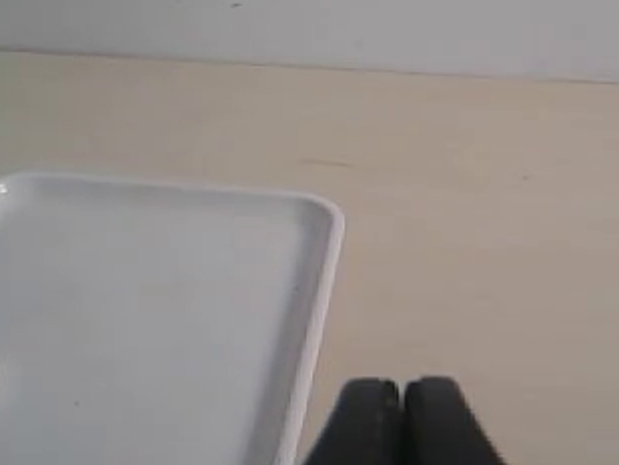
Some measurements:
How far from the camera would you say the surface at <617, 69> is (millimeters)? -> 673 millimeters, roughly.
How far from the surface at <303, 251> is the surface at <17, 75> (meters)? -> Around 0.285 meters, point to point.
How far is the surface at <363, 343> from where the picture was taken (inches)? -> Approximately 17.2 inches.
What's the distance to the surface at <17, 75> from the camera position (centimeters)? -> 67.4 centimeters.
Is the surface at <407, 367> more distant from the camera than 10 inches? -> yes
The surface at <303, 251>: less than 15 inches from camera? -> no
